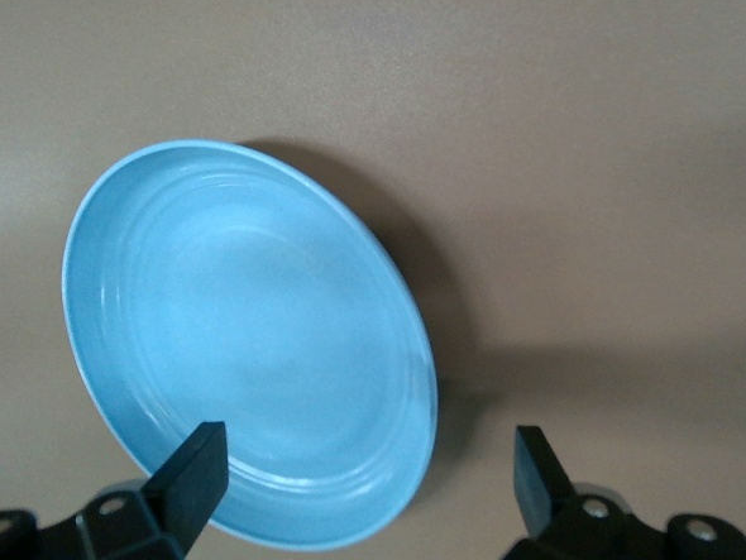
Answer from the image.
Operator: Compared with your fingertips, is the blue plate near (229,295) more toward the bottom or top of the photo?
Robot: top
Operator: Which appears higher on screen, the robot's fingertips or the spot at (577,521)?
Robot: the robot's fingertips
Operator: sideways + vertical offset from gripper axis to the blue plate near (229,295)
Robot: left: 7.2 centimetres, up: 3.5 centimetres
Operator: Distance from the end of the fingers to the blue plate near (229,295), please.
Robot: approximately 10.6 centimetres
